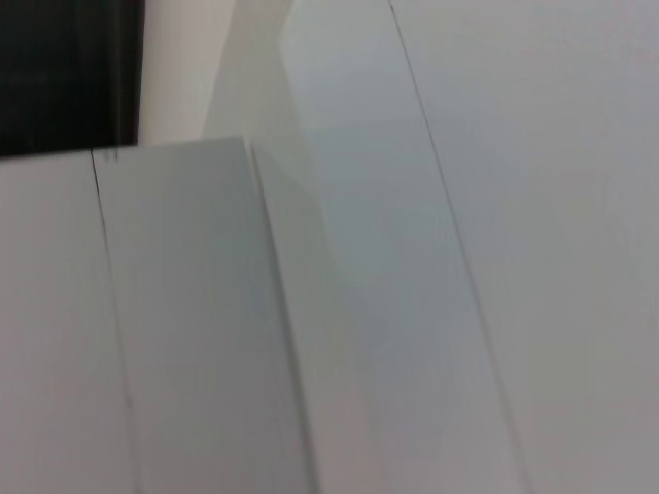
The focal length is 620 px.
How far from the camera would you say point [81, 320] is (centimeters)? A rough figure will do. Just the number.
123

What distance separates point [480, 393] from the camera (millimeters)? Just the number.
667

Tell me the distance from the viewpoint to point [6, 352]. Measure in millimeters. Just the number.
1198

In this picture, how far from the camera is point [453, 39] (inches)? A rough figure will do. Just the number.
24

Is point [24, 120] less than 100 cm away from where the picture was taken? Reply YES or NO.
NO

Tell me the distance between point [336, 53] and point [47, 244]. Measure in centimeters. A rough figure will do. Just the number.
73

